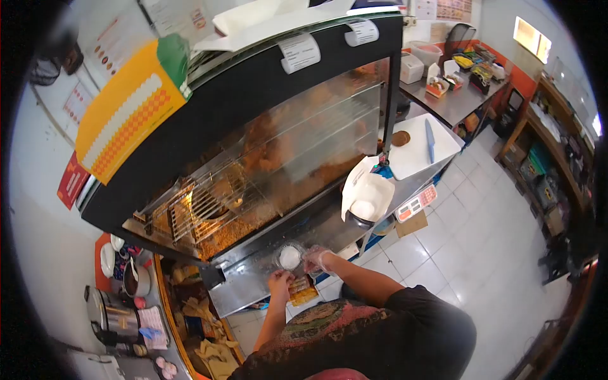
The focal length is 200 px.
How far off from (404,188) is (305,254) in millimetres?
508

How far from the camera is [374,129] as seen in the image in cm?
68.3

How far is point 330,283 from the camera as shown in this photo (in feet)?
4.59

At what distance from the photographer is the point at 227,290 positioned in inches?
27.96

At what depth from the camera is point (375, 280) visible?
1.485 ft

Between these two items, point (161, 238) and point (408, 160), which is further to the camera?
point (408, 160)

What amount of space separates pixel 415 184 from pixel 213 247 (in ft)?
2.93

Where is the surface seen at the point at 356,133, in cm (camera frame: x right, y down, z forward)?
(18.0, -19.7, 71.0)

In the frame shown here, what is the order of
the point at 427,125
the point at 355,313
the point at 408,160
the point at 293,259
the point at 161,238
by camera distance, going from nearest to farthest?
1. the point at 355,313
2. the point at 161,238
3. the point at 293,259
4. the point at 408,160
5. the point at 427,125

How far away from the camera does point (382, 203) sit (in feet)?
2.45

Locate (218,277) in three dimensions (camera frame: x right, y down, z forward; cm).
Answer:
(-39.9, 40.7, 72.5)

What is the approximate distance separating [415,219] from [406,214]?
0.30m

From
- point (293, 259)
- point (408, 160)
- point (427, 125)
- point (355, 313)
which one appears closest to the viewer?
point (355, 313)

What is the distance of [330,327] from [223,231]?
577 mm

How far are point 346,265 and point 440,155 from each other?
0.69m

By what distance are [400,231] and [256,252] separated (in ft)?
3.14

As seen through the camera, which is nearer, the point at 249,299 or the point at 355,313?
the point at 355,313

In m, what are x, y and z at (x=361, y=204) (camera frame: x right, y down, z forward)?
(0.204, 0.073, 0.737)

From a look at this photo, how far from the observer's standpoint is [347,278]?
1.712 ft

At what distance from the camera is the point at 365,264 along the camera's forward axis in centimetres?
139.2

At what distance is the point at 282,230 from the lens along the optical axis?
2.567 feet

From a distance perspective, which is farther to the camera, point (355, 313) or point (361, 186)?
point (361, 186)

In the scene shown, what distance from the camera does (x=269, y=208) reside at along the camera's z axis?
0.70m
